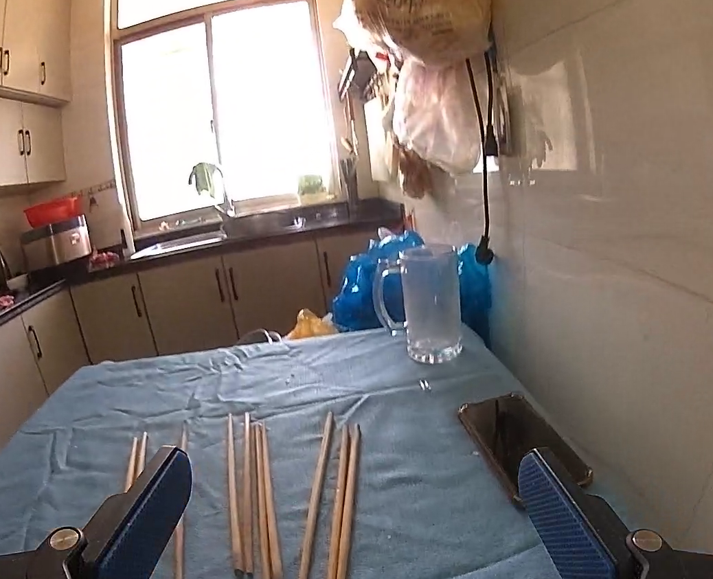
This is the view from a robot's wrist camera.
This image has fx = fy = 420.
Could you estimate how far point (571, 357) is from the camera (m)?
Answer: Close to 0.545 m.
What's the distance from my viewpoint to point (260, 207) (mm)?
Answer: The depth is 2149 mm.
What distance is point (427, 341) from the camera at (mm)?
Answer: The camera is 584 mm from point (427, 341).
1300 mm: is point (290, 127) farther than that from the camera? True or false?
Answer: True
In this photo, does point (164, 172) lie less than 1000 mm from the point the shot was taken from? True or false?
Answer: False
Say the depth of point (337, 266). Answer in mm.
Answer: That's 1623 mm.
